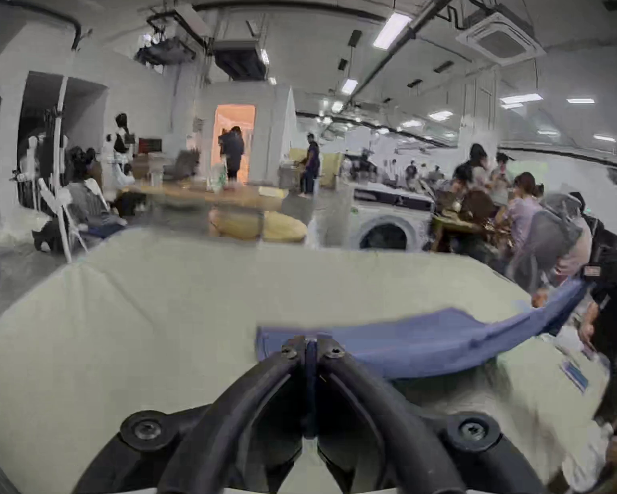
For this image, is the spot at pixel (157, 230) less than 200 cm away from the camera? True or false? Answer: True.
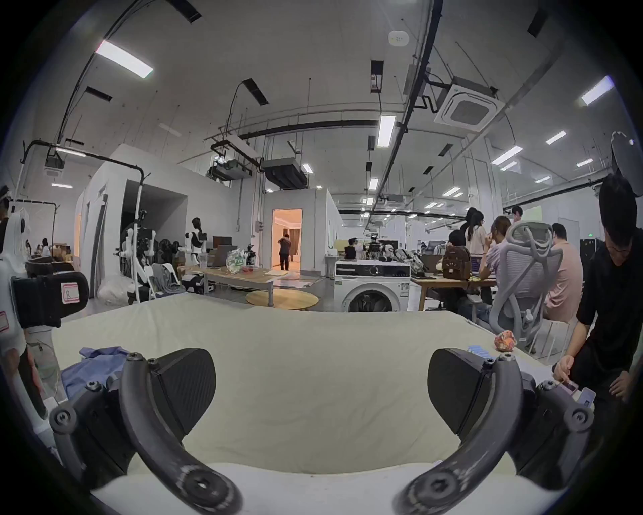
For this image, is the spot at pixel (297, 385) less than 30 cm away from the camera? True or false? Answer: False.
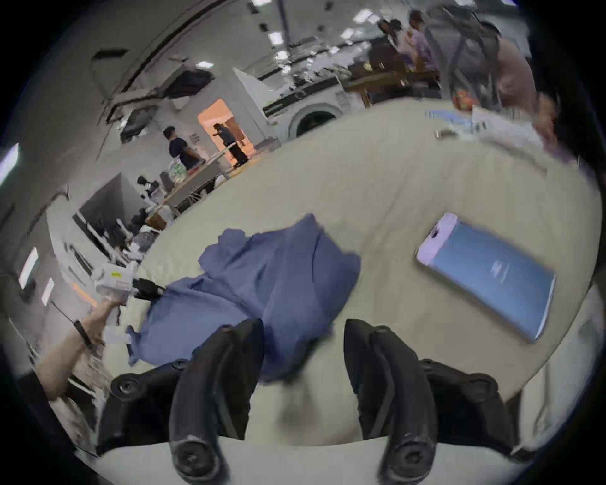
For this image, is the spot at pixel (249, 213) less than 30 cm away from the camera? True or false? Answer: False.
